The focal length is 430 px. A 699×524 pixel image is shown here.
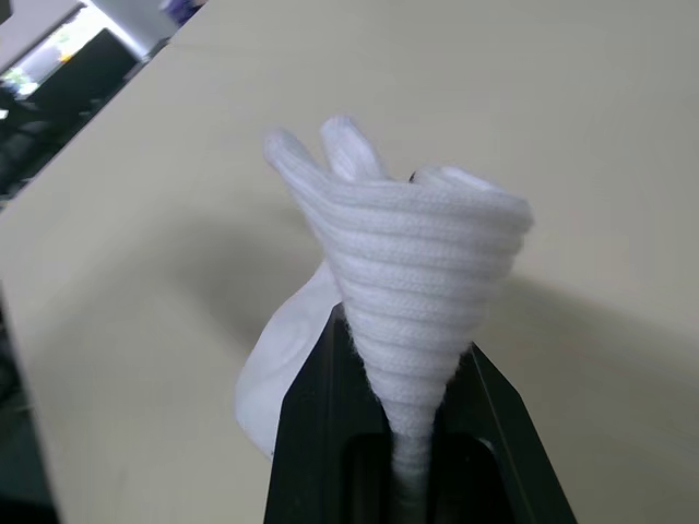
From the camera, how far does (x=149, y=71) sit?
668 mm

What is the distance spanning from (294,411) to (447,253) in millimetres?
30

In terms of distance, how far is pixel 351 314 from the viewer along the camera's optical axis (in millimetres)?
63

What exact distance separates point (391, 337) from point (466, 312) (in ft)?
0.035

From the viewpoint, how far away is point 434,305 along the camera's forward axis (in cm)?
5.7

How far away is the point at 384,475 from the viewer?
5.9cm

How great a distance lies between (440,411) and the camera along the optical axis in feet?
0.193

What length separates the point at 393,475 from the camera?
0.061 m

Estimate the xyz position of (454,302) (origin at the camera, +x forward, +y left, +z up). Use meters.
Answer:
(0.057, -0.014, -0.006)

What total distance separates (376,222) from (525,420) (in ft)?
0.112

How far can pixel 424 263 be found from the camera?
5.6 centimetres

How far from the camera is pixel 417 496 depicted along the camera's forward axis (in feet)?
0.199

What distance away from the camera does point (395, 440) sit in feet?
0.195

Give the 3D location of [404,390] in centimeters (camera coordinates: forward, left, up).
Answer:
(5.9, -0.8, -1.8)

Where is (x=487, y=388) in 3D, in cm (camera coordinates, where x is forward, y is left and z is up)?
(6.2, -2.0, -1.8)

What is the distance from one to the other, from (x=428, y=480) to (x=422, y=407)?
11 millimetres
